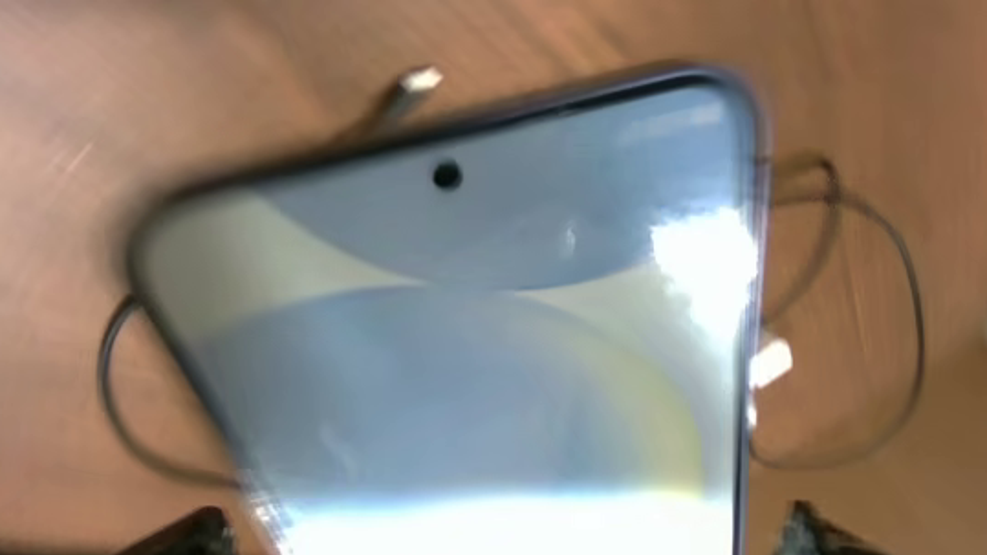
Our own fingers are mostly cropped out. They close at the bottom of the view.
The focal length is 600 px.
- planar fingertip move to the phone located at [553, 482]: Right 0.7 cm, then up 0.7 cm.
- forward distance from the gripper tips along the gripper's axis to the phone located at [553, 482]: 0.6 cm.
